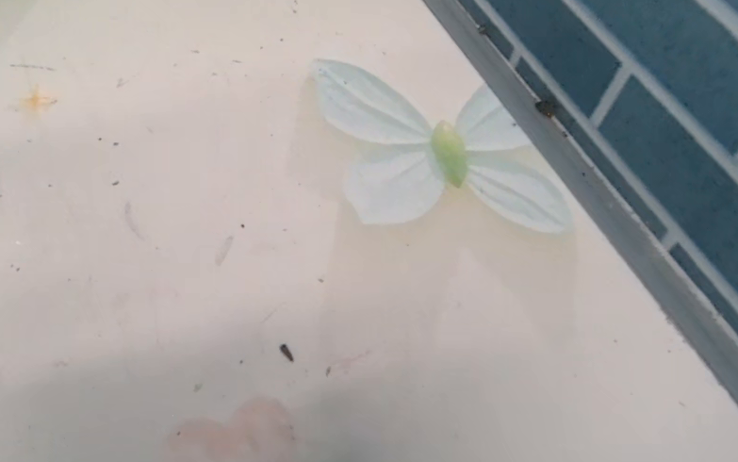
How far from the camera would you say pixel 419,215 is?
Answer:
Estimated at 23.8 centimeters.
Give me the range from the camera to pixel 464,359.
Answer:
Estimated at 20.8 centimeters.
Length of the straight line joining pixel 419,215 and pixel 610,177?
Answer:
Just about 14.1 centimeters.
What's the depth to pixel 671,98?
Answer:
Depth: 29.7 centimeters.
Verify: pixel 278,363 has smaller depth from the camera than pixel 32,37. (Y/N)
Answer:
Y
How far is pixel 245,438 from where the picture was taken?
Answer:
It's roughly 17.7 centimeters from the lens.
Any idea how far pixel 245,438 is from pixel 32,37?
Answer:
About 18.0 centimeters.
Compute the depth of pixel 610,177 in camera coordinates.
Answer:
Looks like 33.7 centimeters.
